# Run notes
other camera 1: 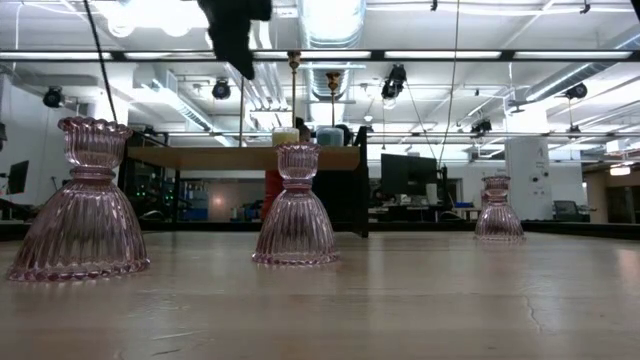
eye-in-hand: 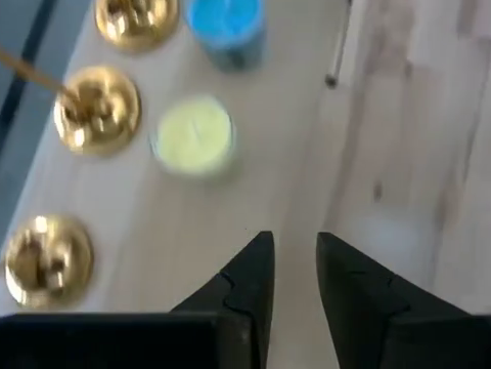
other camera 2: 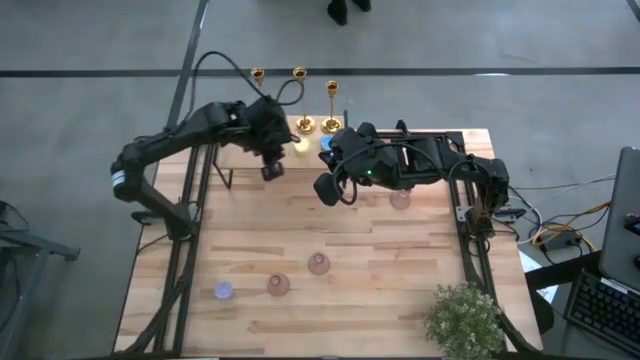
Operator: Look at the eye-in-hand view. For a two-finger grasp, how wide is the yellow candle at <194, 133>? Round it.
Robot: 5 cm.
